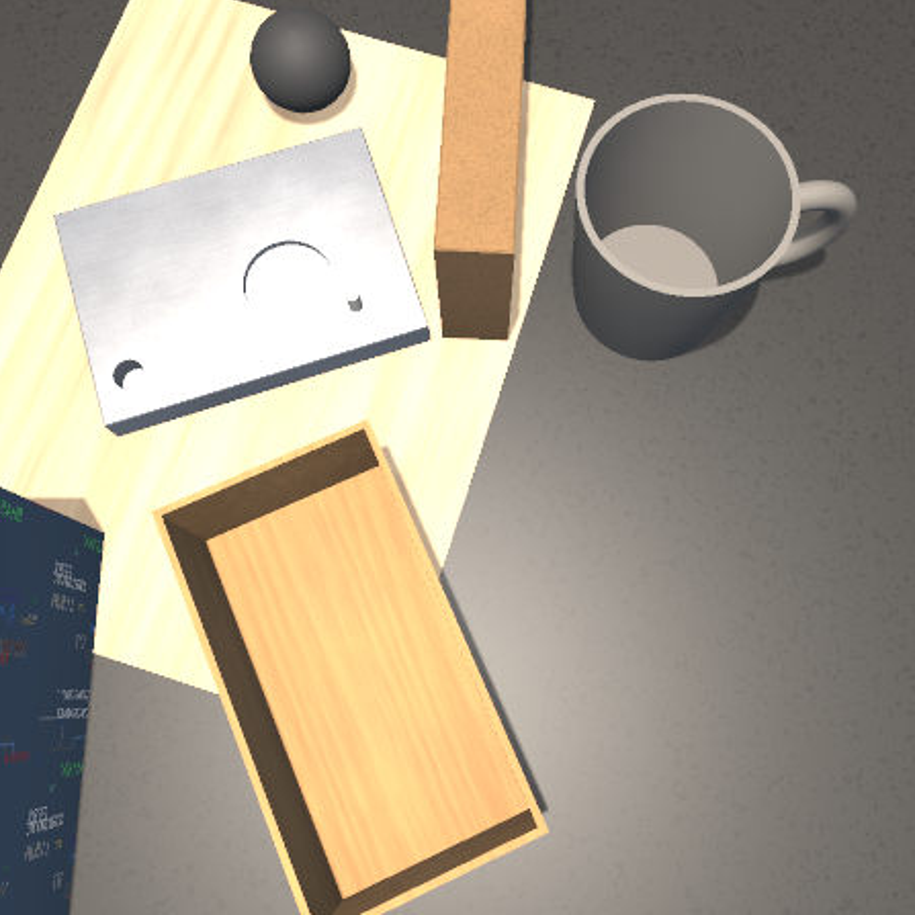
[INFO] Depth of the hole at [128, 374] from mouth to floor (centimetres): 1 cm
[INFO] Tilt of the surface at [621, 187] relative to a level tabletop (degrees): 85°
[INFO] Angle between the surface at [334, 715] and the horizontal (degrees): 0°
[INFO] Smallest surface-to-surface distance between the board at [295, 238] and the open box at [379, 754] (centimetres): 4 cm
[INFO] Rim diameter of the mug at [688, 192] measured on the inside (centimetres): 7 cm
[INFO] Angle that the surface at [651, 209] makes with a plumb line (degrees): 5°
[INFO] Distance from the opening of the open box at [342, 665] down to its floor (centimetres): 5 cm
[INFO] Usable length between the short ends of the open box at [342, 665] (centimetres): 13 cm
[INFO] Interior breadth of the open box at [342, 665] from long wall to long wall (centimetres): 7 cm
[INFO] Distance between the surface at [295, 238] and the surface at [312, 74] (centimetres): 6 cm
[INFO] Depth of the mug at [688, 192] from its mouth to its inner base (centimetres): 8 cm
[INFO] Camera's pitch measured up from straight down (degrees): 13°
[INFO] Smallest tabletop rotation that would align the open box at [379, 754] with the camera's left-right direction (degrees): 66°
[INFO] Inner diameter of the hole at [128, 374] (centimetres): 1 cm
